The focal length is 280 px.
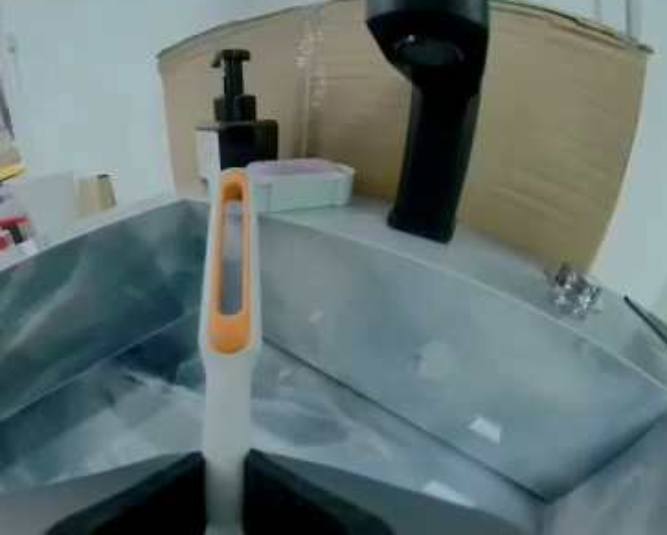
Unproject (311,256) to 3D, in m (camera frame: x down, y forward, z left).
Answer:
(-0.008, 0.207, 0.016)

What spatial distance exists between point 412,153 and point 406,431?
8.05 inches

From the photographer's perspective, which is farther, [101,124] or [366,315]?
[101,124]

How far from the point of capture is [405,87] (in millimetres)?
258

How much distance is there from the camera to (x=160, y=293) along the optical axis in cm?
24.4

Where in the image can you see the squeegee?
(228, 291)

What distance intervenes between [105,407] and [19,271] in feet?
0.433

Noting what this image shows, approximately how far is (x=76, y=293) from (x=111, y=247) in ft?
0.164

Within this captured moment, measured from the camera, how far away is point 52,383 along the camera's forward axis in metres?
0.144

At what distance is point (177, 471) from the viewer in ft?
0.216

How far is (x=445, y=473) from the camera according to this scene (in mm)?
183

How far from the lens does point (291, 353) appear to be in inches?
10.25

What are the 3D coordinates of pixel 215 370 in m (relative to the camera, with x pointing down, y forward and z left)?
(0.042, 0.100, 0.046)

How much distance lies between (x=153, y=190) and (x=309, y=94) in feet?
1.401

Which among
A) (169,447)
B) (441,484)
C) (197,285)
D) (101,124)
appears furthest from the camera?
(101,124)

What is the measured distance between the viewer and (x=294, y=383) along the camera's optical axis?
0.759 feet

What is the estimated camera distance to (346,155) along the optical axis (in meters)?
0.310

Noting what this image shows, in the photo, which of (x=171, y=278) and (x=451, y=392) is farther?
(x=171, y=278)
